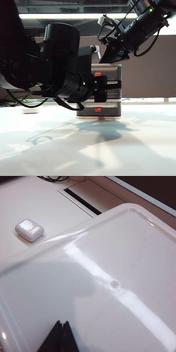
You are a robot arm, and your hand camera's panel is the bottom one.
(1) Is the earphone case @ (29,230) small enough across to fit a 0.098 m opening?
Options: Yes | No
Solution: Yes
